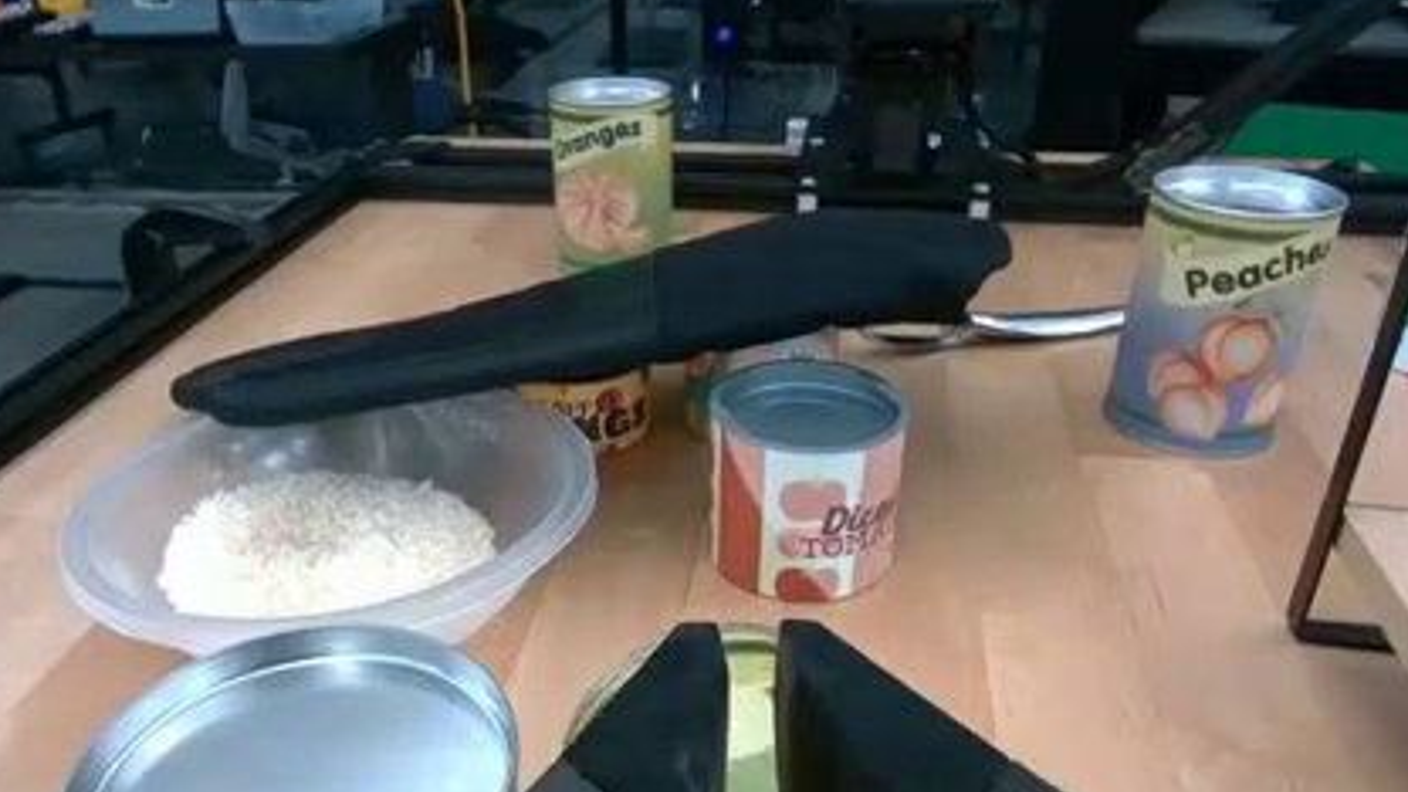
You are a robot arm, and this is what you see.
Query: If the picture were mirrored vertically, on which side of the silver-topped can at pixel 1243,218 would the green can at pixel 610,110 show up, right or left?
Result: Left.
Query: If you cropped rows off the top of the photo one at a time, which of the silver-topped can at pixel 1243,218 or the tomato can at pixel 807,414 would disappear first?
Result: The silver-topped can.
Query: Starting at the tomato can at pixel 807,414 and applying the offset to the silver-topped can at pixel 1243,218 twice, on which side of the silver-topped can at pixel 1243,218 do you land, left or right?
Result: Right.
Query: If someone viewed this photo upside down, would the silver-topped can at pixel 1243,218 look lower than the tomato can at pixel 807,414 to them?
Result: Yes.
